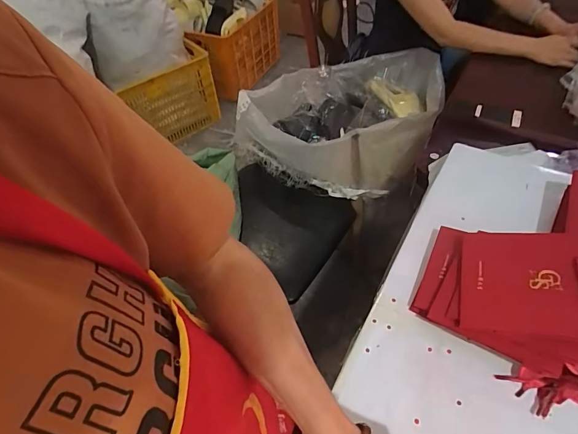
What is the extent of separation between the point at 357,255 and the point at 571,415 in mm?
859

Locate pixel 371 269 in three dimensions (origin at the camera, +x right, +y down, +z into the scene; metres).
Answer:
(0.271, 0.171, 1.226)

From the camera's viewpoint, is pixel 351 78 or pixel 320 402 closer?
pixel 320 402

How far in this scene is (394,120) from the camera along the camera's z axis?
3.636 feet

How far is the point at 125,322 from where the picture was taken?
172mm

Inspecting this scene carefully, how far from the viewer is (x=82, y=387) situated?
14.5 centimetres

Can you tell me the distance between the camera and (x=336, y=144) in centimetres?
103.9

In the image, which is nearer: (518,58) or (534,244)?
(534,244)

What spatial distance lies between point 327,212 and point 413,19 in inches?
25.72

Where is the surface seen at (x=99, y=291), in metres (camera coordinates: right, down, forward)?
(-0.083, 0.033, 0.170)

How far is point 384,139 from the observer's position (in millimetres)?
1082

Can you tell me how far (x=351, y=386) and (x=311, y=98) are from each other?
1.141 metres

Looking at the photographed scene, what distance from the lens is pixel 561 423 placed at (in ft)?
1.292

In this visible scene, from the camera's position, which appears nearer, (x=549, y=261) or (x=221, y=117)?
(x=549, y=261)

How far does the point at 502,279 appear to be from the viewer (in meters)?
0.444

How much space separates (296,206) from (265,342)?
910 mm

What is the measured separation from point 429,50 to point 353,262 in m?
0.816

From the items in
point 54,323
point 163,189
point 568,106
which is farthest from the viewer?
point 568,106

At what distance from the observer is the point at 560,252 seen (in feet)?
1.426

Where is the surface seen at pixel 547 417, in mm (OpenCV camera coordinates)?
(278, 214, 398)

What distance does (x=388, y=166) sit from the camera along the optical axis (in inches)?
44.26

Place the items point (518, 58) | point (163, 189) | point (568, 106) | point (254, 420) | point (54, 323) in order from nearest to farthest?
point (54, 323) < point (163, 189) < point (254, 420) < point (568, 106) < point (518, 58)

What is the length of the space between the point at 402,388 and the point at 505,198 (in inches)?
13.86
